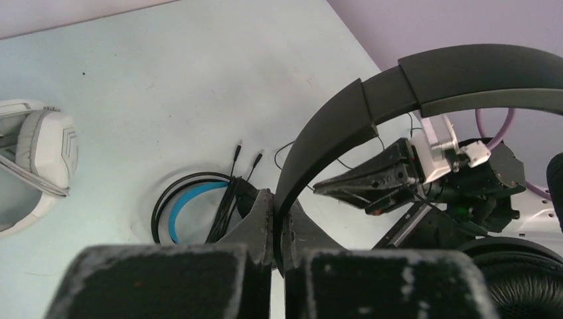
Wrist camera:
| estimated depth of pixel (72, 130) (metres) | 0.42 |
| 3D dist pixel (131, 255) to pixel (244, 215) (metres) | 0.47 |
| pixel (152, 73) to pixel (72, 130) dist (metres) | 0.20 |
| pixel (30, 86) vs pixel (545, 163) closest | pixel (30, 86) |
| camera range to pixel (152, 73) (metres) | 0.57 |
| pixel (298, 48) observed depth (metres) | 0.73 |
